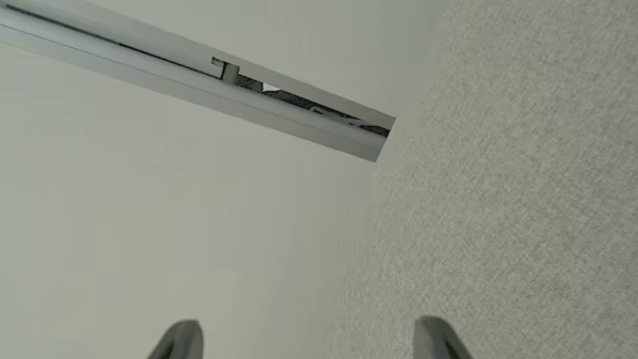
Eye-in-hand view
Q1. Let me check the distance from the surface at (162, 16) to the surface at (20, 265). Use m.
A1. 0.404m

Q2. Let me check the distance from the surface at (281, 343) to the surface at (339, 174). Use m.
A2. 0.307m

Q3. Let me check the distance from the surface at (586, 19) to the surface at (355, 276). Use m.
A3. 0.218m

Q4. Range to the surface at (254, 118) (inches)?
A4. 28.4in

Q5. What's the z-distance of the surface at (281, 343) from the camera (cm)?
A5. 85.2cm

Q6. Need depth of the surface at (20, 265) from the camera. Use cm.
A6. 73.9cm

